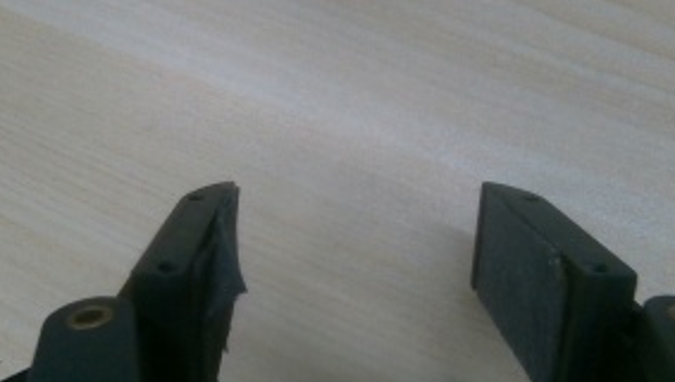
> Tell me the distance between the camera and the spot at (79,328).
6.2 cm
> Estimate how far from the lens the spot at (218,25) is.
14.4 cm
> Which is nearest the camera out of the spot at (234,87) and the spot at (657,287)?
the spot at (657,287)
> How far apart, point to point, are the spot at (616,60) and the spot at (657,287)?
5.5 cm
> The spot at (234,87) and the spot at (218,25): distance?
2.0 cm
